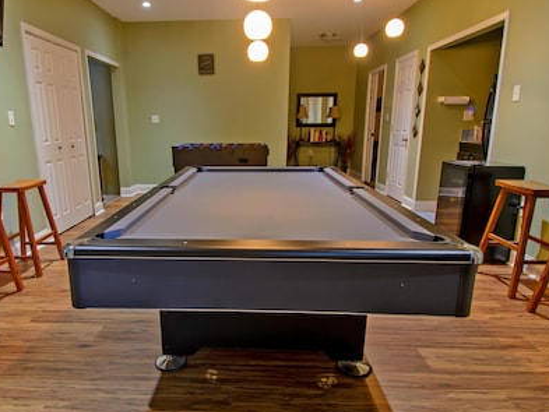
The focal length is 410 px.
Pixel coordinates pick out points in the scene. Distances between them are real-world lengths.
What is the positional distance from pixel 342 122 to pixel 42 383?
7.81m

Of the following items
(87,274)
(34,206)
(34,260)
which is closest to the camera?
(87,274)

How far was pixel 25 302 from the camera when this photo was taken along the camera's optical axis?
8.30 feet

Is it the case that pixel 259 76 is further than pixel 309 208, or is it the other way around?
pixel 259 76

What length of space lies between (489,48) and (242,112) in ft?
10.4

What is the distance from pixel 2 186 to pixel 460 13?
4.52 meters

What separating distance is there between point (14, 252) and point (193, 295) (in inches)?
114

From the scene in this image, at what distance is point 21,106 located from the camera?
11.3ft

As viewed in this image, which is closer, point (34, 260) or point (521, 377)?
point (521, 377)

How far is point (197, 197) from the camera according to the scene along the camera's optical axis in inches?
83.0

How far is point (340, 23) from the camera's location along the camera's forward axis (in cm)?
640

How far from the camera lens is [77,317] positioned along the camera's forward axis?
2351mm

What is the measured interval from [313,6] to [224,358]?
15.8 ft

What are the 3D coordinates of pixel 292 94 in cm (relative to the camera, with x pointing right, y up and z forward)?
(33, 227, 850)

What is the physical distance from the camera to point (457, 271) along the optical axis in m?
1.22

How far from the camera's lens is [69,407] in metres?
1.59

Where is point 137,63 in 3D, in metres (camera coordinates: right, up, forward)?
(-2.08, 2.13, 6.01)

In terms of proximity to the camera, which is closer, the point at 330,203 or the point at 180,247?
the point at 180,247

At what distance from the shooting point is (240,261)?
117 cm

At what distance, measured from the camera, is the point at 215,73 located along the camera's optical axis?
6063 millimetres

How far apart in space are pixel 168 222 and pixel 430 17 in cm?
468

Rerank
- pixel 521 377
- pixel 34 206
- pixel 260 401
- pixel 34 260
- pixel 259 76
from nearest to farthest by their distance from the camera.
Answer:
pixel 260 401 < pixel 521 377 < pixel 34 260 < pixel 34 206 < pixel 259 76

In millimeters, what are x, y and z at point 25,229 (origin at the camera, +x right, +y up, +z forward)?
(-2051, -196, 3127)
